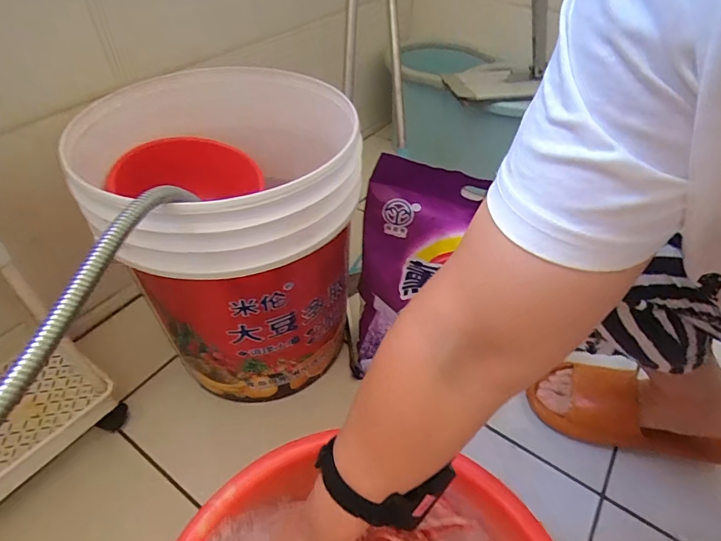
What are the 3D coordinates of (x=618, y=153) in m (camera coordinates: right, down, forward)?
(0.106, -0.048, 0.176)

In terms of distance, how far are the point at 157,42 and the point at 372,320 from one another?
566mm

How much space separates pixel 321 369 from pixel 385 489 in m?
0.341

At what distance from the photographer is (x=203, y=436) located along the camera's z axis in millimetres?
639

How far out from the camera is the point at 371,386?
0.299m

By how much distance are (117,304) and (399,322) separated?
660 mm

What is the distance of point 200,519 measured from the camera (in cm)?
40.5

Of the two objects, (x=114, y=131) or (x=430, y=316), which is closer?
(x=430, y=316)

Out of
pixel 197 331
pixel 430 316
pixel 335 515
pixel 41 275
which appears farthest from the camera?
pixel 41 275

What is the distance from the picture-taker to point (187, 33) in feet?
2.214

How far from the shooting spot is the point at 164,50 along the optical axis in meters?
0.742

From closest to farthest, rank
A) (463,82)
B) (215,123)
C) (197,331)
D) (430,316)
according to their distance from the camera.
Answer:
(430,316), (197,331), (215,123), (463,82)

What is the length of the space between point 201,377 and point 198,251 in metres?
0.277

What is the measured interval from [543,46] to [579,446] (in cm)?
74.4

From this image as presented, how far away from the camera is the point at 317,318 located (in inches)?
21.58

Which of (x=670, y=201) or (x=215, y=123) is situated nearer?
(x=670, y=201)

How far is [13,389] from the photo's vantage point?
0.739ft

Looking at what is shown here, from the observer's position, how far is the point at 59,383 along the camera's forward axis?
23.17 inches

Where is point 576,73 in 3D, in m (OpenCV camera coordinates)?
(0.094, -0.086, 0.188)

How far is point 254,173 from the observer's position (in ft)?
1.943

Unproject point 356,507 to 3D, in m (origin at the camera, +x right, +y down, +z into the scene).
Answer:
(-0.003, 0.177, 0.320)

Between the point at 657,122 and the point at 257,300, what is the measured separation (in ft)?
1.255
